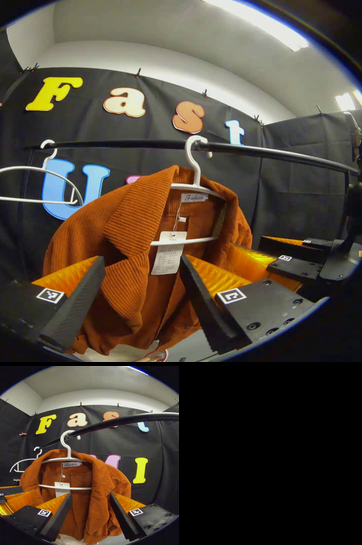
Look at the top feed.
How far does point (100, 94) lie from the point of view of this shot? 0.709 metres
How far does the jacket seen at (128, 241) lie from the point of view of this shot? 0.147 metres
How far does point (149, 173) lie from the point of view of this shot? 0.744 metres
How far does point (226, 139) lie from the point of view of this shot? 0.975 metres
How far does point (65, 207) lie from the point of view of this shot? 0.549 metres
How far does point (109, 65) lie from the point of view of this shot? 1.027 metres
